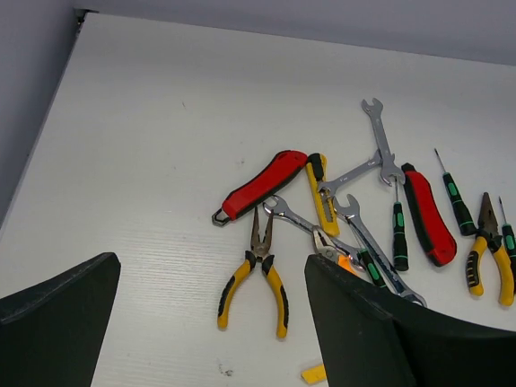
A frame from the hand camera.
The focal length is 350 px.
the yellow-and-black long-nose pliers located at (259, 249) depth (inches): 17
the silver wrench located at (389, 170) camera depth (inches): 19
the silver wrench located at (389, 170) left-right relation to gripper: right
the yellow-and-black long-nose pliers located at (259, 249) sideways correction (inches; use signs: + is right): 2
